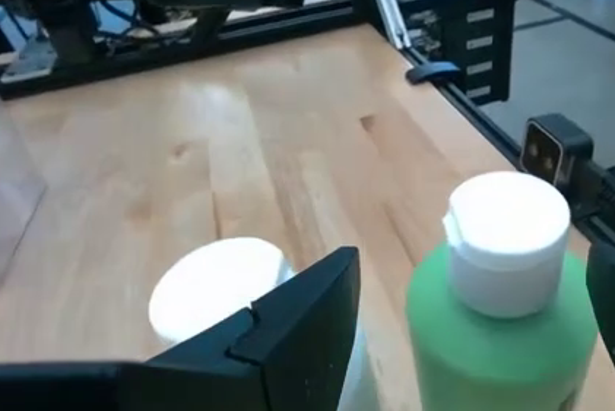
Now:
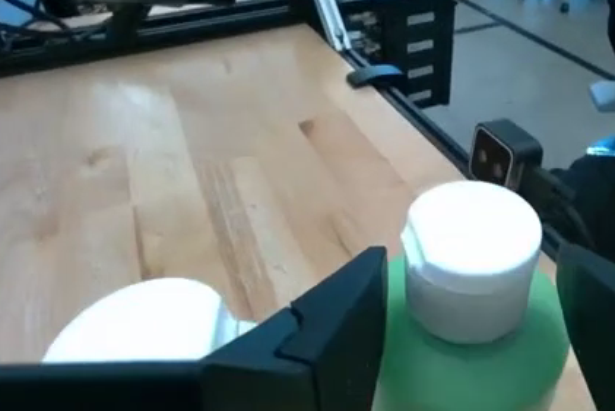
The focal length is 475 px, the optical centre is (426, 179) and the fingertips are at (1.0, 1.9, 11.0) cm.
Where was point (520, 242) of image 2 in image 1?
[547, 226]
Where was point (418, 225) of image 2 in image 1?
[457, 210]
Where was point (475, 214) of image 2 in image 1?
[509, 201]
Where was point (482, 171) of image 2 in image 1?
[533, 165]
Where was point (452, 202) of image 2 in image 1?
[489, 190]
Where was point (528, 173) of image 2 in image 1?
[578, 166]
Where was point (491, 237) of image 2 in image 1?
[522, 221]
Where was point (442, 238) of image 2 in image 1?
[478, 221]
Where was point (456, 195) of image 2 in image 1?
[493, 184]
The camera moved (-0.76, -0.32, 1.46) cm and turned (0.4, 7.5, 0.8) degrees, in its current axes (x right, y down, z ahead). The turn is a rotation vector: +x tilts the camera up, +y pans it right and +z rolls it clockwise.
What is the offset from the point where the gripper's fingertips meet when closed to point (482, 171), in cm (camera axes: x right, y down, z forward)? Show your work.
In image 1: (533, 165)
Lens distortion: small
Corrected for the turn = (533, 165) rotated by (-0.4, -7.5, -0.8) degrees = (469, 168)
Parallax in x = 469 - 482 = -13 px
Pixels from centre = 469 - 426 = 43 px
Depth = (focal length * move right - pixels from centre * move ahead) / parallax = (475 * (-0.76) - 43 * 1.46) / (-13) = (-361 - 62.78) / (-13) = -423.78 / (-13) = 32.6 cm
Right of the camera = (x - centre x) * depth / focal length = (482 - 426) * 32.6 / 475 = 3.8 cm
Down from the camera = (y - centre y) * depth / focal length = (171 - 179) * 32.6 / 475 = -0.5 cm
From the fingertips = (right, down, depth) - fingertips = (3.8, -0.5, 32.6) - (1.0, 1.9, 11.0) = (2.8, -2.4, 21.6) cm
Between the fingers? no
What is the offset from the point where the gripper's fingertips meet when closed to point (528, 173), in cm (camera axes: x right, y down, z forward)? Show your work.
In image 1: (578, 166)
Lens distortion: small
Corrected for the turn = (578, 166) rotated by (-0.4, -7.5, -0.8) degrees = (512, 168)
Parallax in x = 512 - 528 = -16 px
Pixels from centre = 512 - 426 = 86 px
Depth = (focal length * move right - pixels from centre * move ahead) / parallax = (475 * (-0.76) - 86 * 1.46) / (-16) = (-361 - 125.56) / (-16) = -486.56 / (-16) = 30.4 cm
Right of the camera = (x - centre x) * depth / focal length = (528 - 426) * 30.4 / 475 = 6.5 cm
Down from the camera = (y - centre y) * depth / focal length = (173 - 179) * 30.4 / 475 = -0.4 cm
From the fingertips = (right, down, depth) - fingertips = (6.5, -0.4, 30.4) - (1.0, 1.9, 11.0) = (5.5, -2.3, 19.4) cm
Between the fingers? no
